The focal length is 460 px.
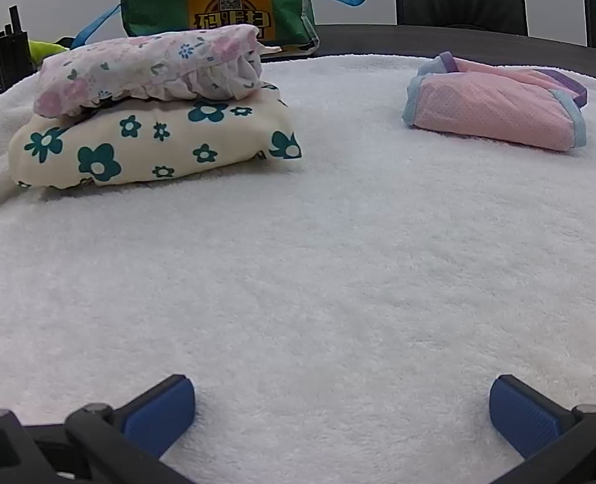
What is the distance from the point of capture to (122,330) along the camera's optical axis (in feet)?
0.601

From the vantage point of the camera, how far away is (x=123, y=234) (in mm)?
245

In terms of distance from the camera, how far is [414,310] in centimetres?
18.4

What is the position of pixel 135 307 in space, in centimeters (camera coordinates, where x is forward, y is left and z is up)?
(19.5, 7.3, -2.8)

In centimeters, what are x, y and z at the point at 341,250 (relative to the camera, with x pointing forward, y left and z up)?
(22.1, -2.1, -0.4)

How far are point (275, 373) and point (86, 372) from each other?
7.7 cm

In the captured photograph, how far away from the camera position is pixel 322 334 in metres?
0.176

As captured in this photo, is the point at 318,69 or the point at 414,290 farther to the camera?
the point at 318,69

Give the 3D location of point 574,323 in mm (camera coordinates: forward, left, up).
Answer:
(169, -118, -34)

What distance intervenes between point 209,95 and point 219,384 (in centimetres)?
19.1

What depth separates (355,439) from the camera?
13.6 centimetres

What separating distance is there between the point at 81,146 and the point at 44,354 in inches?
5.91

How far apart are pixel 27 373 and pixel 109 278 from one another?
2.58 inches

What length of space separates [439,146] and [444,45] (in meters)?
0.476

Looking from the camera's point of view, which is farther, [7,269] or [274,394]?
[7,269]

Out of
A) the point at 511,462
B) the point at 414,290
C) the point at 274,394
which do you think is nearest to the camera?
the point at 511,462

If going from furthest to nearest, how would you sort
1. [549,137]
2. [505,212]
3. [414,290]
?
1. [549,137]
2. [505,212]
3. [414,290]

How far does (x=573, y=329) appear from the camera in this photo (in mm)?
166

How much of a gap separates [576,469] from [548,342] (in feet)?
0.366

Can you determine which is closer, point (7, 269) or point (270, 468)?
point (270, 468)

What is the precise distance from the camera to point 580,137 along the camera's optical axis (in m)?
0.304

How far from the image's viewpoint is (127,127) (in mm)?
273

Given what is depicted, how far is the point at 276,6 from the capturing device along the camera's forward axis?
0.575 m
